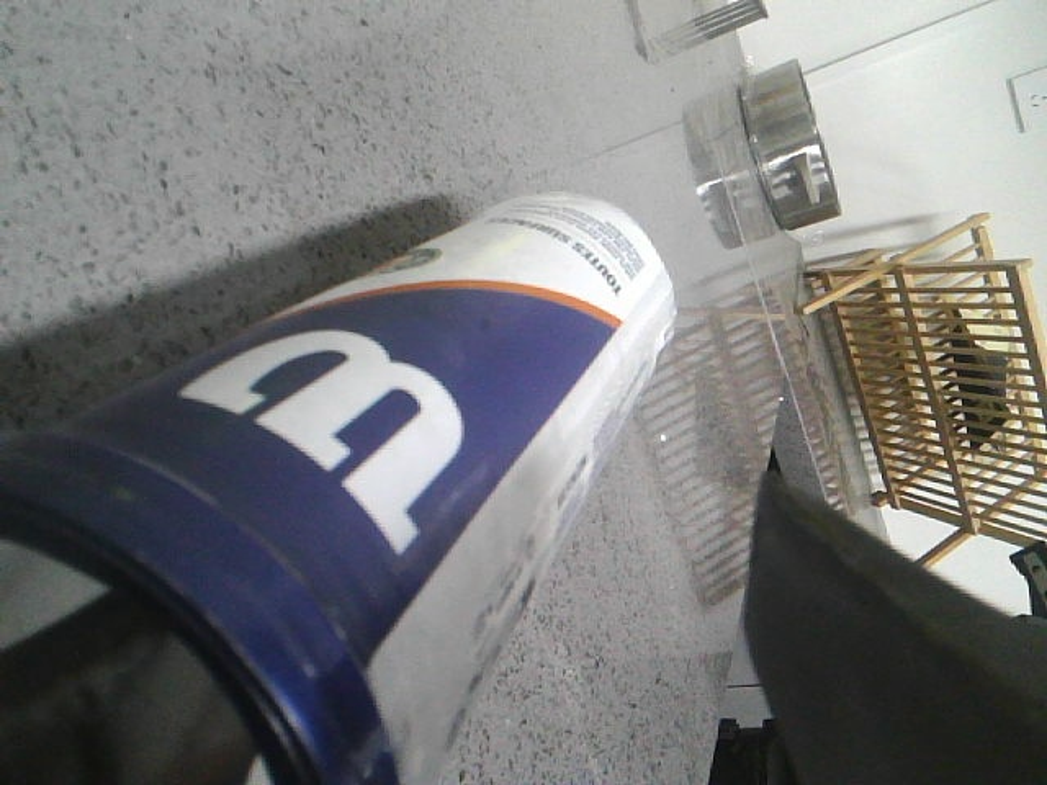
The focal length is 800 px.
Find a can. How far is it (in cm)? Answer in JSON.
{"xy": [344, 494], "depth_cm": 10.4}
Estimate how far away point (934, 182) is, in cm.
126.3
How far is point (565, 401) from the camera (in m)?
0.155
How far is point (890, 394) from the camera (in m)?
1.247
